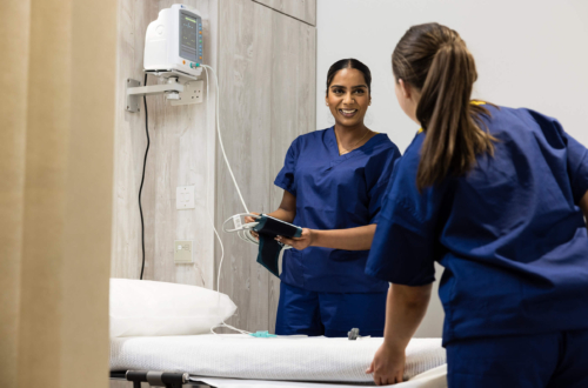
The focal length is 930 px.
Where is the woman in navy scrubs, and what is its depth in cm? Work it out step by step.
Pixel: (335, 216)
Edge pixels: (323, 334), (349, 59)
Size in pixels = √((349 − 323)² + (334 − 59)²) = 276 px
Actual size ≈ 108.9 cm
Depth = focal length × actual size ÷ size in pixels = 930 × 108.9 ÷ 276 = 366.9 cm
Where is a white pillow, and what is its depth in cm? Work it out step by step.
Pixel: (165, 308)
Edge pixels: (111, 307), (235, 309)
Size in pixels = √((235 − 111)² + (309 − 307)²) = 124 px
Actual size ≈ 44.8 cm
Depth = focal length × actual size ÷ size in pixels = 930 × 44.8 ÷ 124 = 336.0 cm
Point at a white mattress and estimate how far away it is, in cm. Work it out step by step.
Pixel: (266, 355)
Edge pixels: (111, 355), (445, 360)
Size in pixels = √((445 − 111)² + (360 − 355)²) = 334 px
Actual size ≈ 104.1 cm
Depth = focal length × actual size ÷ size in pixels = 930 × 104.1 ÷ 334 = 289.9 cm
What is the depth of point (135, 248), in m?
4.163
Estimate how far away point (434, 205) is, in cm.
247.3
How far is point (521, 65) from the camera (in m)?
4.193
